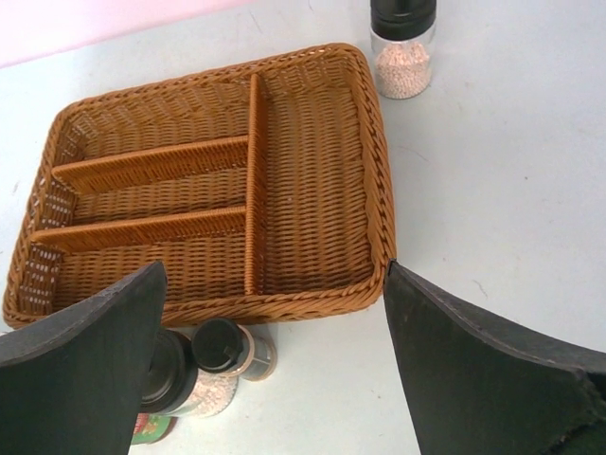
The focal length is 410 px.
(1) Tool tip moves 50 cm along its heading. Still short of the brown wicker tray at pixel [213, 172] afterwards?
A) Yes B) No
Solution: B
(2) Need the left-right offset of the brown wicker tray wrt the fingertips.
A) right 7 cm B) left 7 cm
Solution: B
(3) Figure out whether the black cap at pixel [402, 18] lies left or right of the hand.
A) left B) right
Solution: B
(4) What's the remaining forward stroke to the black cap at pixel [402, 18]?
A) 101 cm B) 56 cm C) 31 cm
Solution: C
